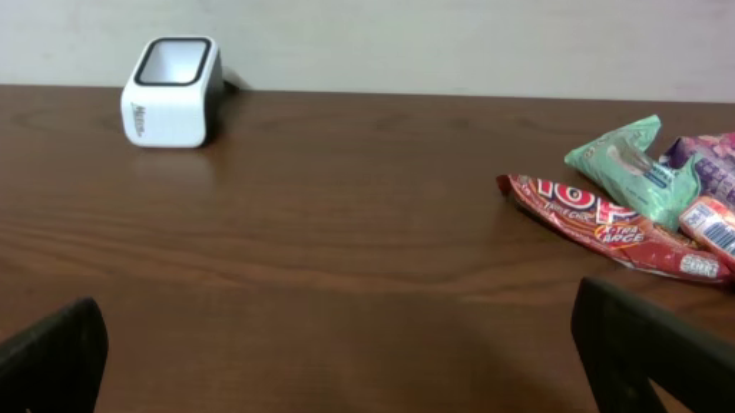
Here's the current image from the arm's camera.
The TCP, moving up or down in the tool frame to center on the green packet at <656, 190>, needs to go 101 mm down.
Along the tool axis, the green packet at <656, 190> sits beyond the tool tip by 251 mm.
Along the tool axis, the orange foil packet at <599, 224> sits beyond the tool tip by 232 mm.
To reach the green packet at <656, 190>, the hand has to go right.
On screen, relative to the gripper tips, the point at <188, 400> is lower.
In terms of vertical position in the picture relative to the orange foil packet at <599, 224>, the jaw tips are further down.
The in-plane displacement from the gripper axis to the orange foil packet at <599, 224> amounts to 208 mm to the right and 121 mm down.
